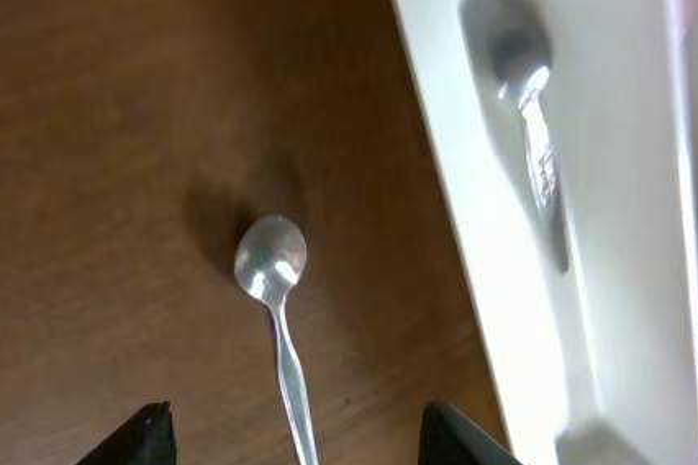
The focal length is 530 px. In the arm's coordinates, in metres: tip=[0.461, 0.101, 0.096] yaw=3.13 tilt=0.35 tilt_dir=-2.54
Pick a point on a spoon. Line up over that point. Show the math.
Spoon: at (272, 248)
Where the gripper would land: (216, 262)
Offset right in the picture ≈ 0.020 m
Offset up in the picture ≈ 0.005 m
Picture right, in the arm's axes = (cos(yaw), sin(yaw)) = (cos(3.13), sin(3.13)) = (-1.000, 0.012)
Picture up, in the arm's axes = (-sin(yaw), cos(yaw)) = (-0.012, -1.000)
Move = offset right × picture right + offset up × picture up = 0.020 × (-1.000, 0.012) + 0.005 × (-0.012, -1.000) = (-0.020, -0.005) m
Goal = tip + move = (0.461, 0.101) + (-0.020, -0.005) = (0.441, 0.096) m
Distance to move = √((-0.020)² + (-0.005)²) = 0.021 m
Lined up to begin with (within 0.02 m)? 0.021 ≥ 0.02, so no
